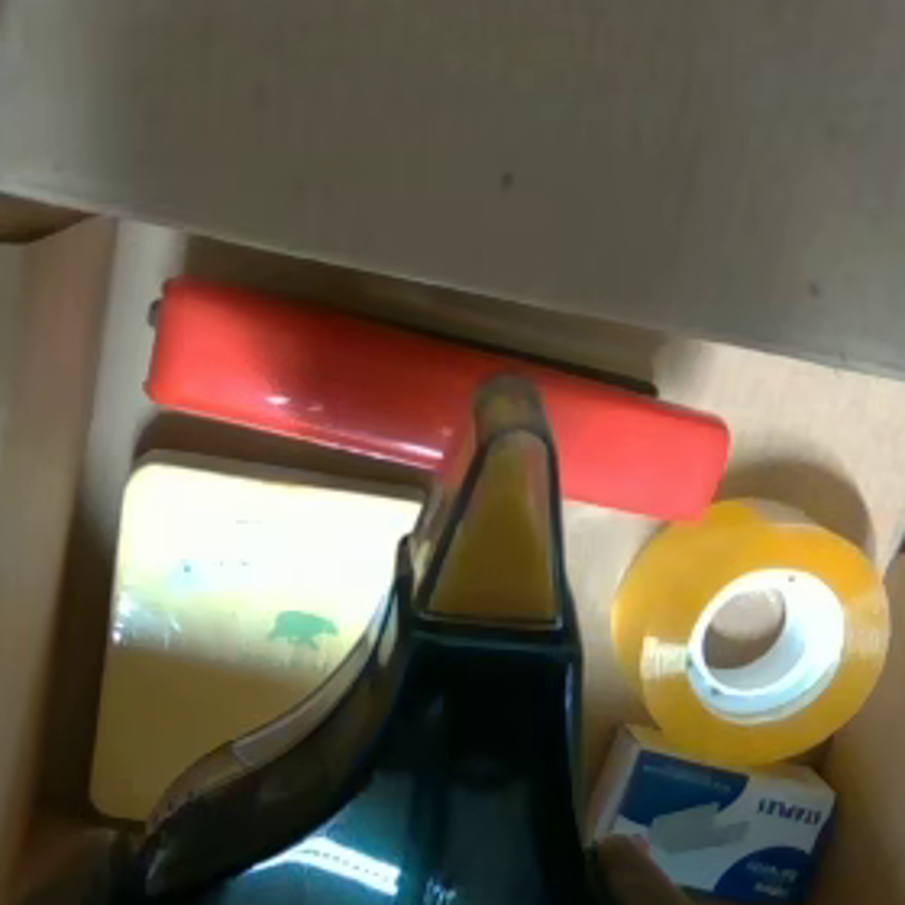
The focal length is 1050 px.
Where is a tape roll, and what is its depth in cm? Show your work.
Pixel: (751, 712)
Opposite edges: (645, 698), (865, 556)
Size in pixels = sqrt((865 - 645)**2 + (698 - 556)**2) = 262 px
True size ~ 5.4 cm
Depth = focal length * true size / size in pixels = 1050 * 5.4 / 262 = 21.6 cm
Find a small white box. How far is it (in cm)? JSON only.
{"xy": [722, 822], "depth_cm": 23.7}
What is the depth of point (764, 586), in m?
0.22
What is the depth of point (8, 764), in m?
0.17
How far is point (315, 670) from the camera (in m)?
0.22
